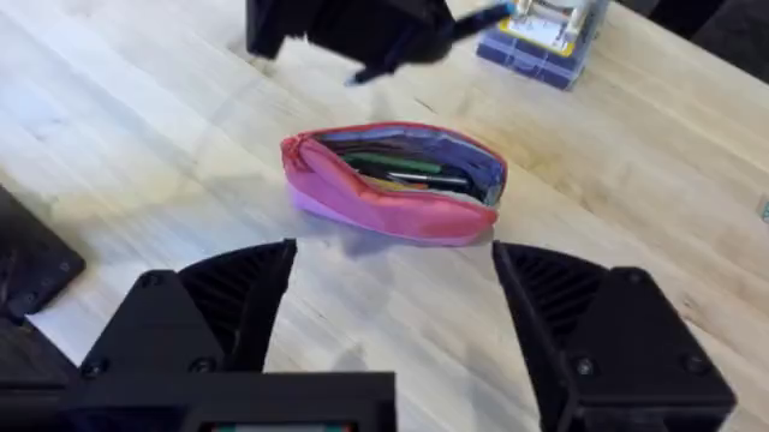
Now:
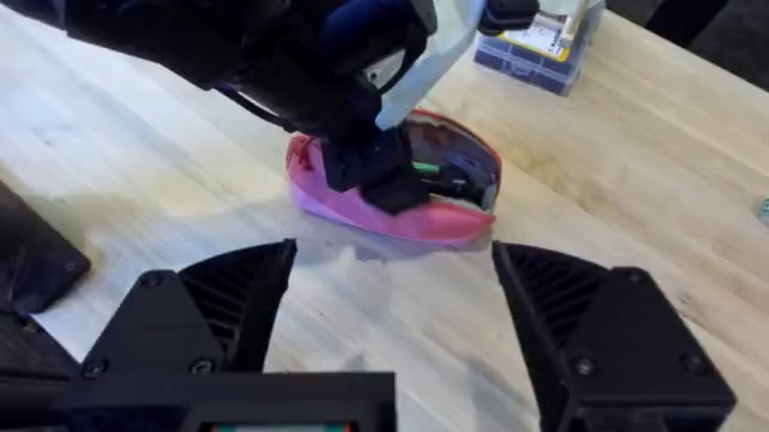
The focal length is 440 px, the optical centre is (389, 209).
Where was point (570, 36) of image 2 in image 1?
[575, 30]
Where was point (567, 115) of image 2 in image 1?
[571, 112]
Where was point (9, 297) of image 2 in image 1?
[3, 297]
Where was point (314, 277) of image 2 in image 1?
[312, 277]
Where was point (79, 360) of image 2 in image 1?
[78, 361]
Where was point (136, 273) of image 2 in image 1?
[134, 272]
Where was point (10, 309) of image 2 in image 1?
[4, 309]
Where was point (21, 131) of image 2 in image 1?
[12, 126]
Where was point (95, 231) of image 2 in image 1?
[90, 229]
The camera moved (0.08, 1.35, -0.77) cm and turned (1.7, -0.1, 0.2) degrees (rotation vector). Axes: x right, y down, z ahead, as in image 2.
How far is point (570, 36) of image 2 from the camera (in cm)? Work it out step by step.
In image 1: (575, 30)
Lens distortion: small
Without the rotation = (575, 30) rotated by (-1.7, 0.1, -0.2) degrees = (573, 44)
Shift in y = 44 - 36 = 8 px, too small to triangulate
Estimated depth: about 54.8 cm
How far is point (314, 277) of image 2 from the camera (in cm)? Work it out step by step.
In image 1: (312, 277)
Lens distortion: small
Without the rotation = (312, 277) rotated by (-1.7, 0.1, -0.2) degrees = (313, 291)
Shift in y = 291 - 277 = 14 px
Pixels from centre = 291 - 209 = 82 px
Depth = (focal length * move down - pixels from centre * move ahead) / shift = (440 * 1.35 - 82 * (-0.77)) / 14 = (594 - (-63.14)) / 14 = 657.14 / 14 = 46.9 cm
